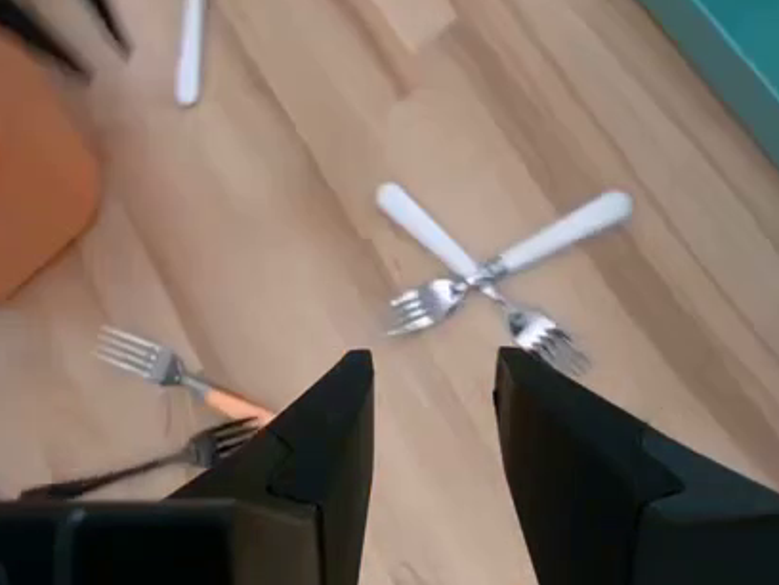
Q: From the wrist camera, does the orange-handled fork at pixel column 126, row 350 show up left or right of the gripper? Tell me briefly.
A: Left, I think.
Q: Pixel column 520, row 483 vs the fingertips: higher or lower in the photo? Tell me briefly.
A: In the photo, pixel column 520, row 483 appears lower than the fingertips.
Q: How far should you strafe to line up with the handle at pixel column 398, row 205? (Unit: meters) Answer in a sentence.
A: It comes to 0.001 m to the left.
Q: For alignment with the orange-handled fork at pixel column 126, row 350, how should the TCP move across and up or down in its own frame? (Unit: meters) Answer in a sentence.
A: Move 0.192 m to the left and 0.153 m down.
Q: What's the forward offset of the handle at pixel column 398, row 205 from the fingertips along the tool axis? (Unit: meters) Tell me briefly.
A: 0.291 m in the pointing direction.
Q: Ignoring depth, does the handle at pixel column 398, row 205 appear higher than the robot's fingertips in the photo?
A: Yes.
